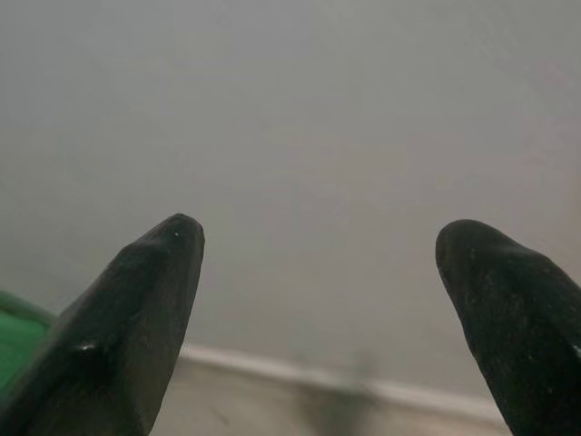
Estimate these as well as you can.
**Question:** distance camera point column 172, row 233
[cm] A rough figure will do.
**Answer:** 8

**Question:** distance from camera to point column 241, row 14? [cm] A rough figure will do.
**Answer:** 19

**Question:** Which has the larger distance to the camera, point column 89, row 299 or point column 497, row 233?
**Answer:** point column 497, row 233

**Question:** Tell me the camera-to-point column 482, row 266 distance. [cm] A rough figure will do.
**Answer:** 8

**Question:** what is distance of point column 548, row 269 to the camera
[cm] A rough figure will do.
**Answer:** 7

